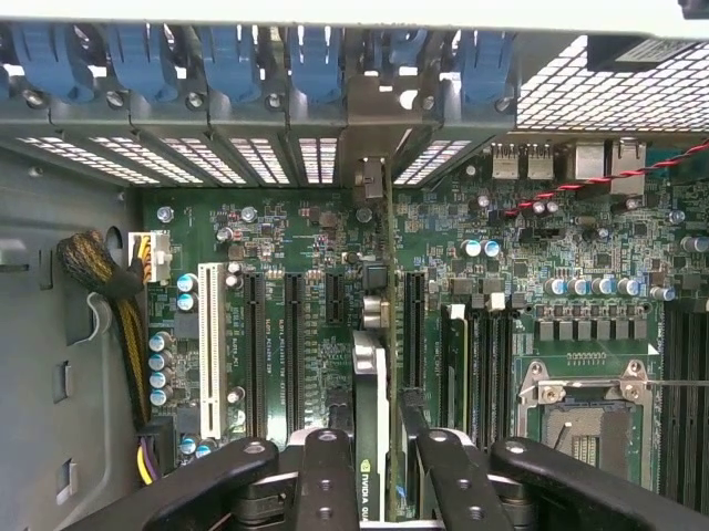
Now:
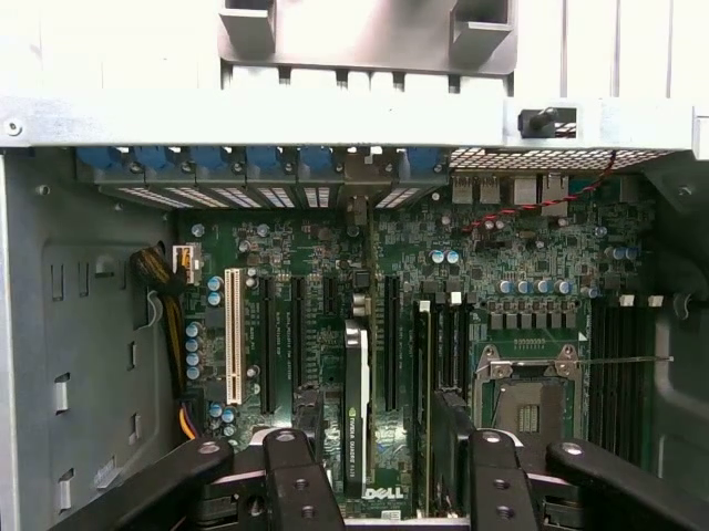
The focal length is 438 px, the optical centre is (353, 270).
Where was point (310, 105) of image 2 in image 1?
out of view
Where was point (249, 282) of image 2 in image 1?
[231, 281]
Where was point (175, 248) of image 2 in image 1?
[132, 235]
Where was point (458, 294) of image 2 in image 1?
[500, 296]
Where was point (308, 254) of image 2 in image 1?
[307, 245]
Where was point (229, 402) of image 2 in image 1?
[205, 435]
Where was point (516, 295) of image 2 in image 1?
[571, 298]
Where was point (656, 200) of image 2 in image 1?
out of view
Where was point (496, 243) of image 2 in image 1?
[547, 231]
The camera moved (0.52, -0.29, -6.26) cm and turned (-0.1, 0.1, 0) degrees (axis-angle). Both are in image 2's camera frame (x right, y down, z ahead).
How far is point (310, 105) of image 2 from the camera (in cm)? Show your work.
In image 1: out of view, so can't triangulate
Depth ≈ 13.5 cm
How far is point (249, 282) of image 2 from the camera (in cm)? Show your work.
In image 1: (231, 281)
Lens distortion: small
Corrected for the turn = (231, 281) rotated by (0.1, -0.1, 0) degrees = (230, 280)
Parallax in x = 230 - 249 = -19 px
Pixels from centre = 230 - 353 = -123 px
Depth = (focal length × move right - pixels from centre × move ahead) / parallax = (438 × 0.52 - (-123) × (-6.26)) / (-19) = (227.76 - 769.98) / (-19) = -542.22 / (-19) = 28.5 cm
